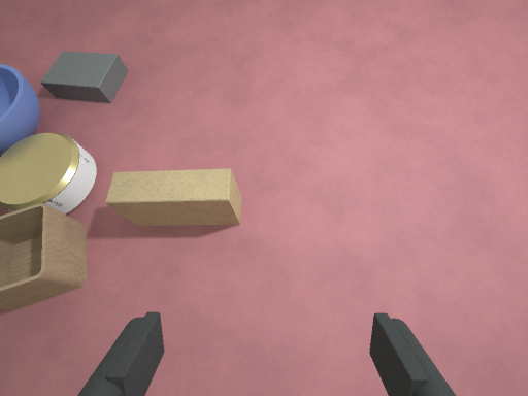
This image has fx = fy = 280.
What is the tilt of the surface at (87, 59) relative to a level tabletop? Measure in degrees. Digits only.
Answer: 0
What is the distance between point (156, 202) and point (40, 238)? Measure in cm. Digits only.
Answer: 14.2
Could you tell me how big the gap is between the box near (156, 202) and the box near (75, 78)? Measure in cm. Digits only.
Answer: 14.5
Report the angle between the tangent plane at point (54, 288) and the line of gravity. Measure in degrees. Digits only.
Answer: 0
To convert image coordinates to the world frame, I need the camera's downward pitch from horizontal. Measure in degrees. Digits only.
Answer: 64
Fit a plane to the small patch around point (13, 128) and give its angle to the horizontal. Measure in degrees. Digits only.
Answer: 80
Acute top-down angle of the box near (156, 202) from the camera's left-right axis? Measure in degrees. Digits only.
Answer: 1
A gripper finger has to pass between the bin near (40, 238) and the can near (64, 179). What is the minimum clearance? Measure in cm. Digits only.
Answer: 1.0
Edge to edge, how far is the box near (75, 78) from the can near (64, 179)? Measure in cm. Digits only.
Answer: 6.8
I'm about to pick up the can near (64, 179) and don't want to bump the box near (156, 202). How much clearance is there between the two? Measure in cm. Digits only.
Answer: 5.6
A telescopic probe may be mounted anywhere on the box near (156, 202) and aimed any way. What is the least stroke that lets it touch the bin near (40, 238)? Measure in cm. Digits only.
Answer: 5.1
